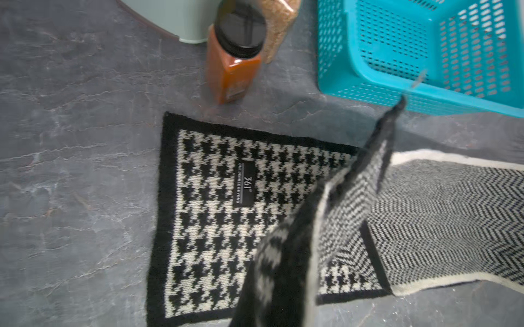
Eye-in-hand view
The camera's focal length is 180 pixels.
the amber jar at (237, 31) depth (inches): 5.6
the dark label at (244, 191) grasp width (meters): 0.027
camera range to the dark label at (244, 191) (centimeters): 24.0
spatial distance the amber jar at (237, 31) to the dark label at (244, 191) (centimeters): 16.3
